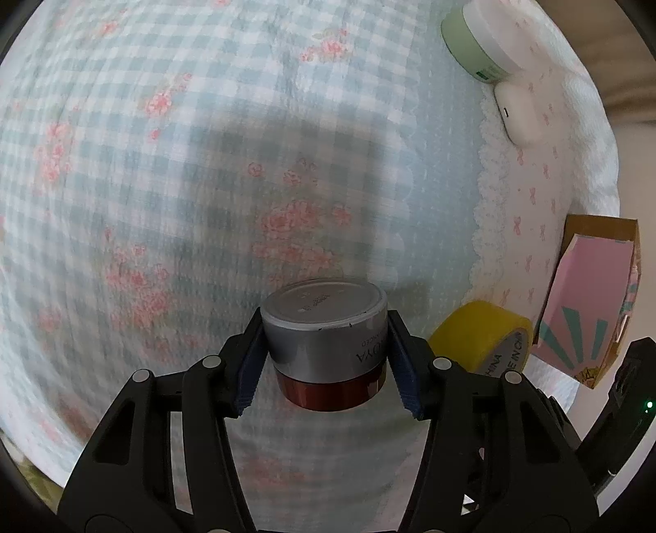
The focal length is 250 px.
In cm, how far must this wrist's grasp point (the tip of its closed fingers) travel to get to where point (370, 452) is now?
11.9

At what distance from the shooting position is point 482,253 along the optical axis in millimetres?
133

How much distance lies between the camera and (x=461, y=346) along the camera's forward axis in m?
0.119

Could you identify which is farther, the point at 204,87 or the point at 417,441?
the point at 417,441

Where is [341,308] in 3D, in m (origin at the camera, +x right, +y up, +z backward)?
(0.005, -0.020, -0.090)

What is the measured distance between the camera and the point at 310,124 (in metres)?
0.096

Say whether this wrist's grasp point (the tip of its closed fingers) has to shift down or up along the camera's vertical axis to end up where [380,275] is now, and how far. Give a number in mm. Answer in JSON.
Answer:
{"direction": "up", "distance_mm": 24}

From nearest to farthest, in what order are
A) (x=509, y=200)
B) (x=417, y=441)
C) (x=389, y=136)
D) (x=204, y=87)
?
(x=204, y=87)
(x=389, y=136)
(x=509, y=200)
(x=417, y=441)

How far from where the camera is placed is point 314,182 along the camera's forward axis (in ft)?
0.332

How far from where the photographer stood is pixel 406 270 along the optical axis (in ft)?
0.393

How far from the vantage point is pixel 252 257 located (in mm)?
100

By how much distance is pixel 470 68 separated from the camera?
0.110 m

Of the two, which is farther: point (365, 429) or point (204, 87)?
point (365, 429)

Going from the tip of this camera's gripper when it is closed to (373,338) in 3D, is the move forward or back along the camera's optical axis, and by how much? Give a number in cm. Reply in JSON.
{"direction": "back", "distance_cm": 4.2}

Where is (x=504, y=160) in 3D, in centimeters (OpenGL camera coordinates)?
(11.5, 6.0, -12.7)

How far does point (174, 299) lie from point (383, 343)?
0.090 meters

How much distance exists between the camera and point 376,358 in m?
0.092

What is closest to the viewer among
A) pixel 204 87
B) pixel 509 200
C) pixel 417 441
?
pixel 204 87

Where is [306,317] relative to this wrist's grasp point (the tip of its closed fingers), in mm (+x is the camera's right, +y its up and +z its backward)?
(-7, 12, 45)

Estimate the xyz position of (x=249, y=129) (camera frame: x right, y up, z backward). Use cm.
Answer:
(-3.2, 5.0, -9.0)

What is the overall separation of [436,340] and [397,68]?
0.152 metres

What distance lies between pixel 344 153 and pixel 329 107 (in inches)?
0.88

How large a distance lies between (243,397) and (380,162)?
109 millimetres

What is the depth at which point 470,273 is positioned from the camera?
0.434ft

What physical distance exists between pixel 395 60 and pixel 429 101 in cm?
2.8

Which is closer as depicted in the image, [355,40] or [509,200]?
[355,40]
